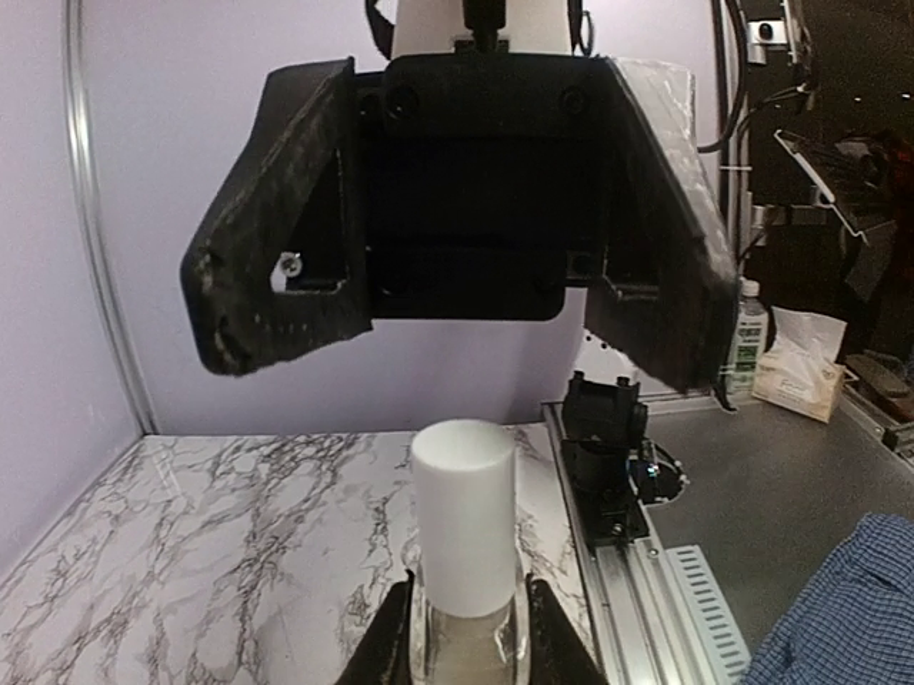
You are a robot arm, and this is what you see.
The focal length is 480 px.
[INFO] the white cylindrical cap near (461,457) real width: 1.5cm
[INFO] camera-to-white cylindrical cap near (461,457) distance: 7.0cm
